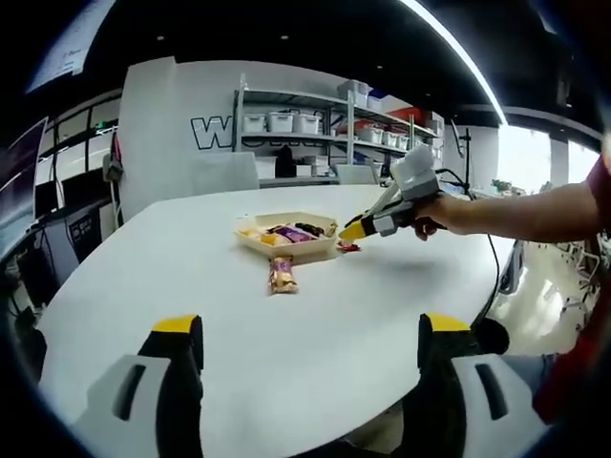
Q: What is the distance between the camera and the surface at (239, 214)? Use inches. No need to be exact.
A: The depth is 25 inches.
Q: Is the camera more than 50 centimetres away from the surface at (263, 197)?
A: yep
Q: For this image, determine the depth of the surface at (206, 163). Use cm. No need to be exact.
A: Roughly 114 centimetres.
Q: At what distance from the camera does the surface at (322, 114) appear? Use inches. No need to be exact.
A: That's 113 inches.
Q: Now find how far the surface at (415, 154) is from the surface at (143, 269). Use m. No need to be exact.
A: It comes to 0.49 metres.
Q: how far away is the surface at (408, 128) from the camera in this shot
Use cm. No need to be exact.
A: 342 centimetres or so.
